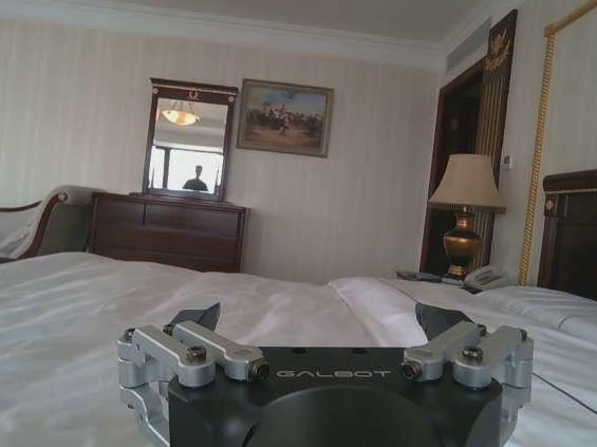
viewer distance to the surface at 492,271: 211.8 cm
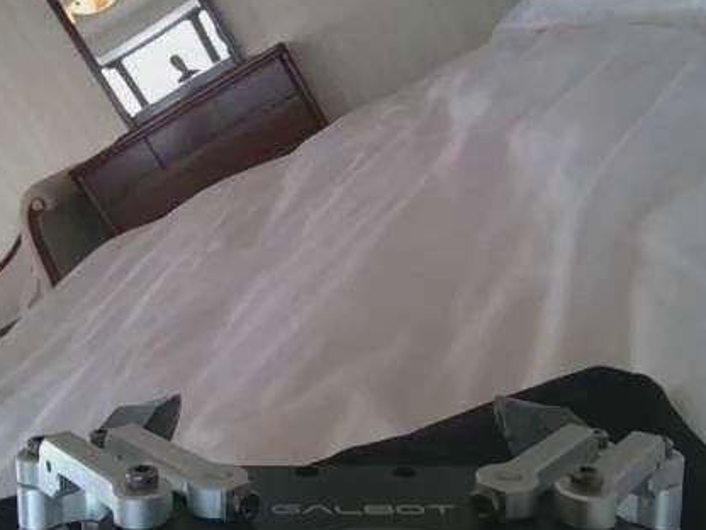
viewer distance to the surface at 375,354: 40.9 cm
